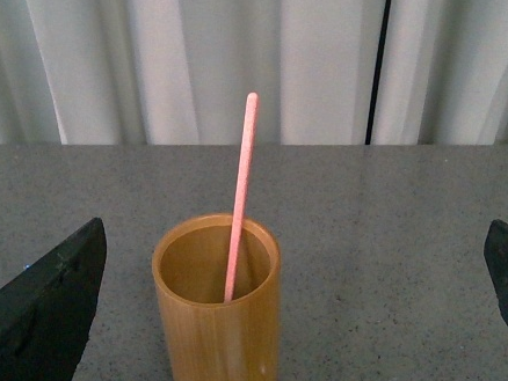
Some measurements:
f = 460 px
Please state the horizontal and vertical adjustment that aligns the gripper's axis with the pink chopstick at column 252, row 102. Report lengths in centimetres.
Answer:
Shift 0.6cm to the left and 6.8cm down.
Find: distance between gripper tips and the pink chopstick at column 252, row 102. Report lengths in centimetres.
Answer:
It measures 20.9cm.
